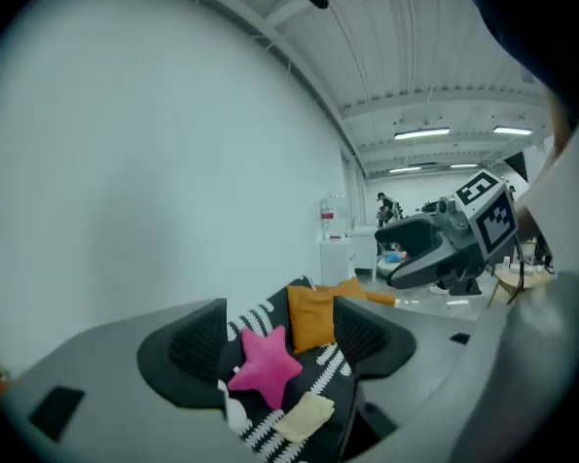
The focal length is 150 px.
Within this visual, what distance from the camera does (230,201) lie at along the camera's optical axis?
2.359 feet

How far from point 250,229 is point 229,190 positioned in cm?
25.5

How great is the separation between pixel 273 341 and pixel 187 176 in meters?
0.920

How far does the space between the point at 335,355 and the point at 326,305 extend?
0.304 metres

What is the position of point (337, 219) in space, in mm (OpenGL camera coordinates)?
(513, 130, -1537)

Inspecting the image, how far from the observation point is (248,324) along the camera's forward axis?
2.359 feet

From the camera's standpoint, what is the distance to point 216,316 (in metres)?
0.068

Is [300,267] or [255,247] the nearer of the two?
[255,247]

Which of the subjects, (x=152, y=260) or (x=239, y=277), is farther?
(x=239, y=277)

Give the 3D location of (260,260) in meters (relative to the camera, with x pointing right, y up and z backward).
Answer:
(-0.183, -0.182, -0.902)

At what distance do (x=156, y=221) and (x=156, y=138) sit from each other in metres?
0.337

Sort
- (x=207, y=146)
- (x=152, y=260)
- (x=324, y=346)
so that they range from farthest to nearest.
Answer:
(x=324, y=346) → (x=207, y=146) → (x=152, y=260)

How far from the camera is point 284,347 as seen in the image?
68.0cm

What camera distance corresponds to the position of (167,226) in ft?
1.539

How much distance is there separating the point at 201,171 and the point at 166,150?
18.1cm

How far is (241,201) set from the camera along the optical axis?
0.786 m

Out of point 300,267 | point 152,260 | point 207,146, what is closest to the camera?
point 152,260

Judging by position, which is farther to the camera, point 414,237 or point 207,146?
point 207,146

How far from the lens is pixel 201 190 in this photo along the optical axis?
0.588 metres

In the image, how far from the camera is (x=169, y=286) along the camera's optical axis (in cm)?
46.4

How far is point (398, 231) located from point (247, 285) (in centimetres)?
80.0

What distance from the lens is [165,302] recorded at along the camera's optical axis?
44.2 centimetres

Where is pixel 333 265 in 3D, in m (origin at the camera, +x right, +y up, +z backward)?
(0.480, -0.368, -1.557)
